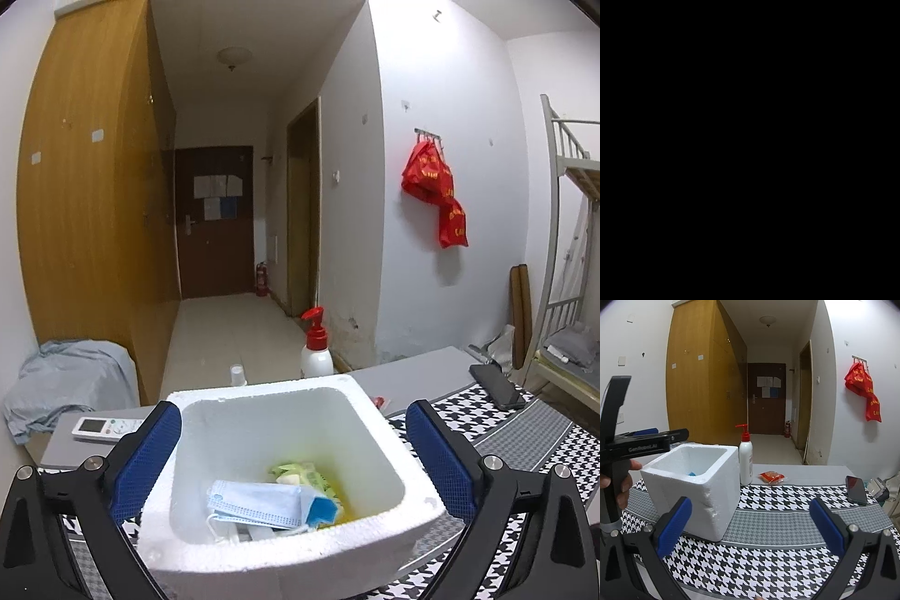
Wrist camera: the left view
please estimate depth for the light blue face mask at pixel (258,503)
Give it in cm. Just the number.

21.0

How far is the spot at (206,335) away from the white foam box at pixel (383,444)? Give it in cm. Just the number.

258.4

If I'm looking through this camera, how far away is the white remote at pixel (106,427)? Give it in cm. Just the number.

35.0

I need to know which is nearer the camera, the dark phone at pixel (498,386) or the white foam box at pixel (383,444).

white foam box

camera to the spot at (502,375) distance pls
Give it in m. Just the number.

0.505

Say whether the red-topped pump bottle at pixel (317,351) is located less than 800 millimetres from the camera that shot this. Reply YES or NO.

YES

